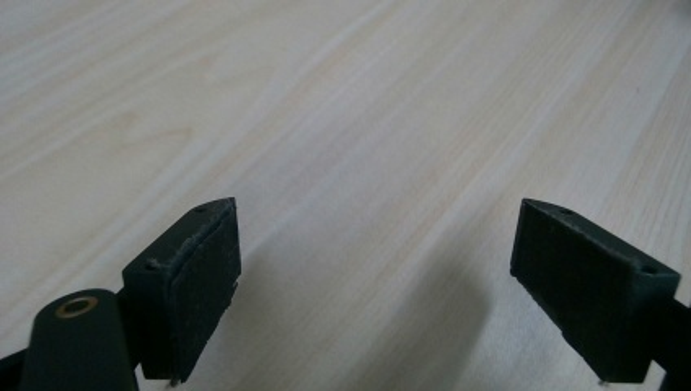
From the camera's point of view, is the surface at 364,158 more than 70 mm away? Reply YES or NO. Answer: YES
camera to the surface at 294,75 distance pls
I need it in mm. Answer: Approximately 143 mm.
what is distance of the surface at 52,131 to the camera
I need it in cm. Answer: 12.6 cm or so.
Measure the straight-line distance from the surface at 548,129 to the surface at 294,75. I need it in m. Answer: Around 0.103 m, point to point.
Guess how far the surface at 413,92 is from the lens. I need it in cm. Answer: Depth: 14.3 cm.
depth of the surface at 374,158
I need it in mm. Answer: Close to 129 mm.
